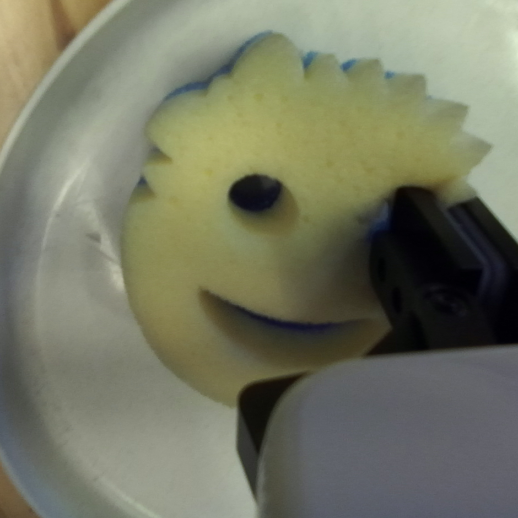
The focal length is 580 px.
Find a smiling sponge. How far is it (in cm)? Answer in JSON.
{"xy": [291, 140], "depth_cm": 14.4}
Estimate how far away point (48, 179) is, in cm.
18.0
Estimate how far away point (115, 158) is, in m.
0.183
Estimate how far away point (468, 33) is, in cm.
17.4
